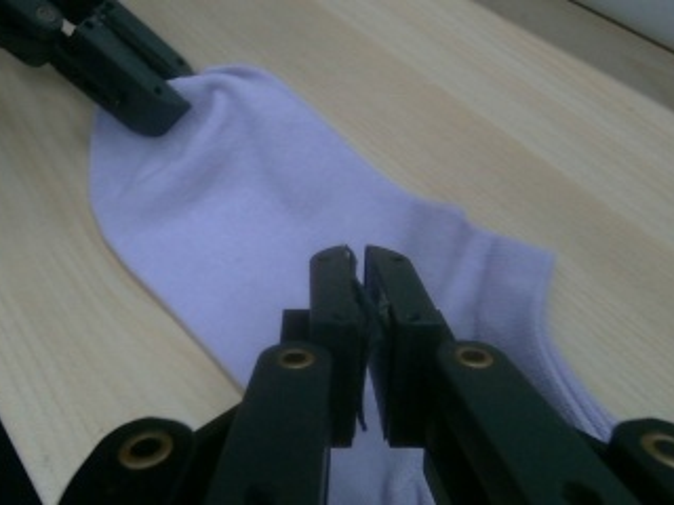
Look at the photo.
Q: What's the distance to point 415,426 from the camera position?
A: 7.1cm
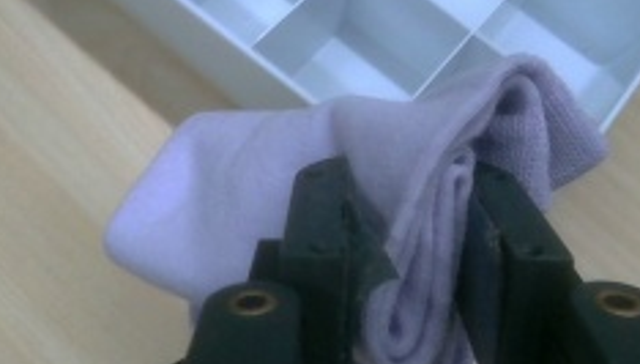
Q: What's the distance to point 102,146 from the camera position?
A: 27.8cm
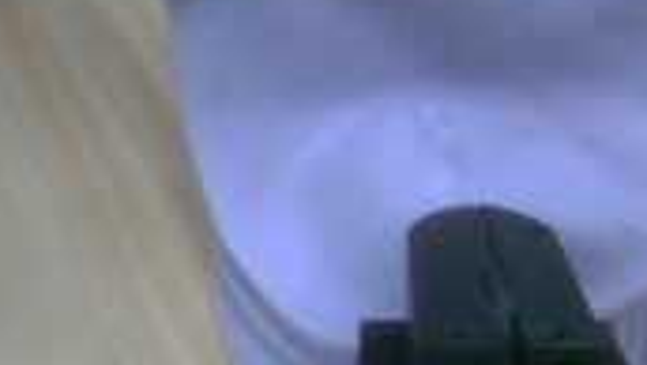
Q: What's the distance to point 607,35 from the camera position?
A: 10.1cm
